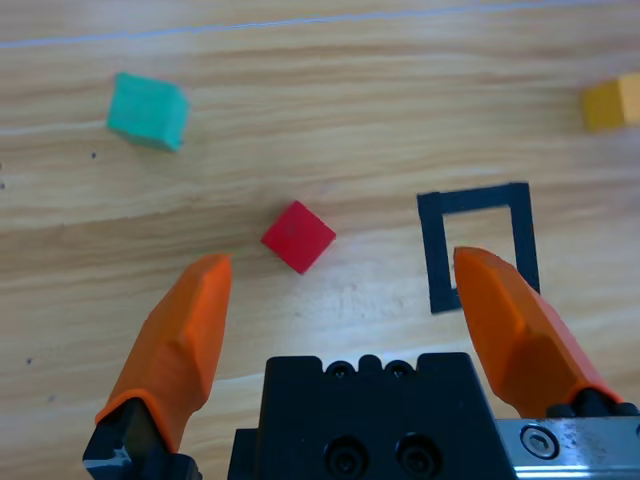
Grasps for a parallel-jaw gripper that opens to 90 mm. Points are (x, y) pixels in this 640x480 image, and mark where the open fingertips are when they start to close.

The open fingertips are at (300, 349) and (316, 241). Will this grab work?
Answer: No

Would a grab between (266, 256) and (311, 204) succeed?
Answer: Yes

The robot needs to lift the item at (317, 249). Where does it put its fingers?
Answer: [[267, 211], [326, 263]]

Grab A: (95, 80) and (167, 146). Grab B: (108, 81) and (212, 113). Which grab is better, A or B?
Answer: B

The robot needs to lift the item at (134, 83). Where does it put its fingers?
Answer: [[139, 164], [168, 74]]

